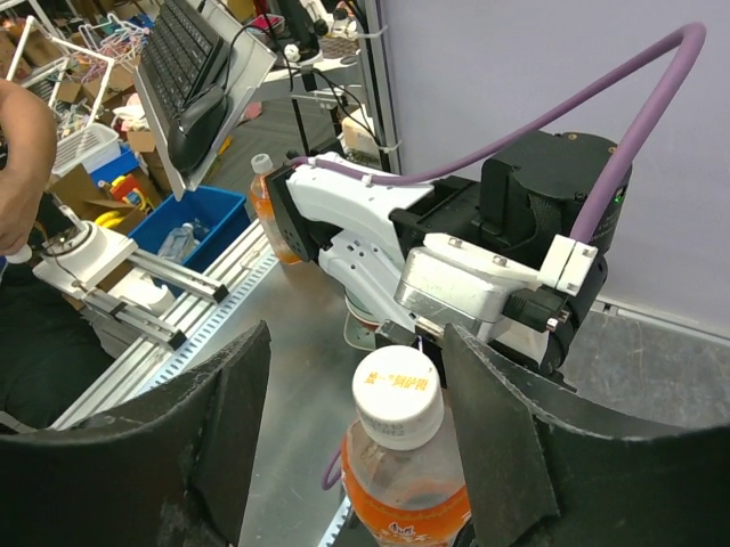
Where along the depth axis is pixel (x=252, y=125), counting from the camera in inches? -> 114.2
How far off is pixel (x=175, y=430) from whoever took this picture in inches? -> 2.9
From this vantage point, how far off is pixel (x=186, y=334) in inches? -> 29.9
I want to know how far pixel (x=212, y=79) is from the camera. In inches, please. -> 20.6
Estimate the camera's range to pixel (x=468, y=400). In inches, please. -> 4.6
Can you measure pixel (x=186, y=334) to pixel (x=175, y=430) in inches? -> 29.2
